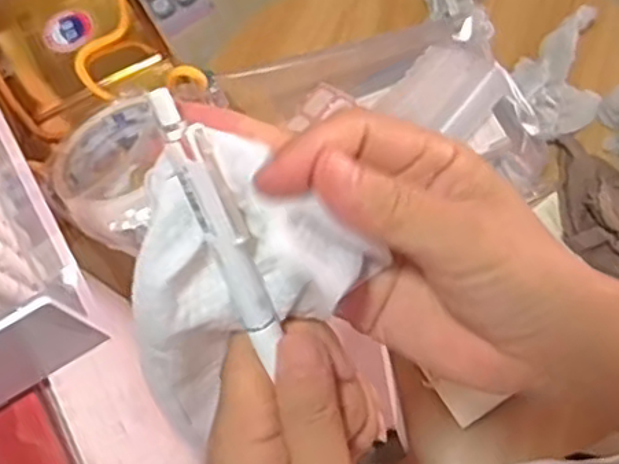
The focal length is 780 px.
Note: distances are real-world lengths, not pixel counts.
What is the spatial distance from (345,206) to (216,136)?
4.4 centimetres

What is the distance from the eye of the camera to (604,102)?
2.526 feet

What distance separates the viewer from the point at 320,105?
754mm

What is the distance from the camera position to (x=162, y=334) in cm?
26.6

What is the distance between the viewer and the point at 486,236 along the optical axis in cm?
24.2

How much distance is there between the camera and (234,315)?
272 millimetres

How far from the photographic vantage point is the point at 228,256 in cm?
25.8

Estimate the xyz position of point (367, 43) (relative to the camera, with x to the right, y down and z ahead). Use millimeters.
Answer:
(63, -200, 810)

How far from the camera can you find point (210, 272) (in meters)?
0.27

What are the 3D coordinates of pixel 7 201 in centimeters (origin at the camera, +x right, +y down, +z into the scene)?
(-12.8, -1.4, 35.6)

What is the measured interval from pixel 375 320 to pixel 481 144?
469 millimetres

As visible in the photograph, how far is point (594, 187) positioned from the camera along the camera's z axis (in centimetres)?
72.7

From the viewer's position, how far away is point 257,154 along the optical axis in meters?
0.24

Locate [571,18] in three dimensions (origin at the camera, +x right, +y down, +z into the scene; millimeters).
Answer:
(281, -229, 791)
